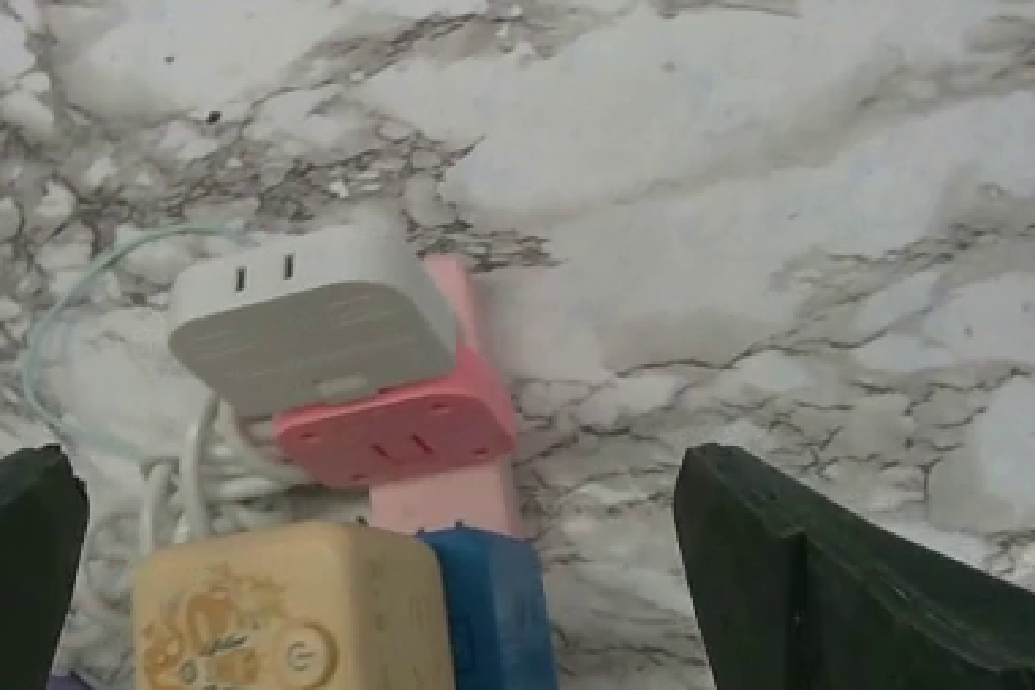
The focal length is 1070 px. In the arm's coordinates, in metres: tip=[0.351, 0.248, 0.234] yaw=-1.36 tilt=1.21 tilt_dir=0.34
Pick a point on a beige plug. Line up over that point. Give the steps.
Beige plug: at (292, 661)
Where the gripper would land: (617, 587)
Gap right in the picture ≈ -0.045 m
Gap up in the picture ≈ -0.024 m
Picture right, in the arm's axes = (cos(yaw), sin(yaw)) = (cos(-1.36), sin(-1.36)) = (0.209, -0.978)
Picture up, in the arm's axes = (-sin(yaw), cos(yaw)) = (0.978, 0.209)
Move = gap right * picture right + gap up * picture up = -0.045 * (0.209, -0.978) + (-0.024) * (0.978, 0.209) = (-0.033, 0.039) m
Target = tip + move = (0.351, 0.248) + (-0.033, 0.039) = (0.318, 0.287) m
Distance to move = sqrt((-0.033)^2 + 0.039^2) = 0.051 m
Lined up to begin with (within 0.02 m)? 0.051 >= 0.02, so no
